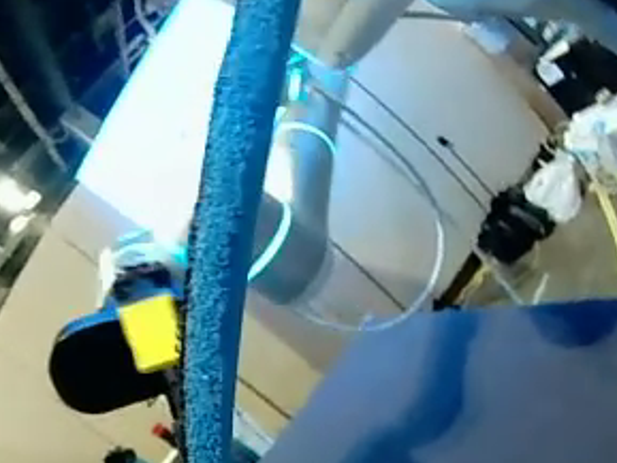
Not the pixel distance, the real one: how far is the point at 7,397 from the point at 257,361 in centimeters? Number only. -> 141
Tell me the distance from the viewpoint to the point at 257,361. Use centimeters. Number only. -> 214
What depth does the camera see the point at 536,154 at in centimeters? Number only. -> 263
Find the distance between the point at 28,427 and the camera. Use centimeters. Number only. -> 193
Note to self: check how much farther the point at 60,231 is from the camera than the point at 99,178. Use centimeters. Number only. -> 28
How far is the point at 60,231 located from the point at 99,178 in centimeters? Number only. -> 50
What is the depth value of the point at 7,397 in centimeters? Number only. -> 193
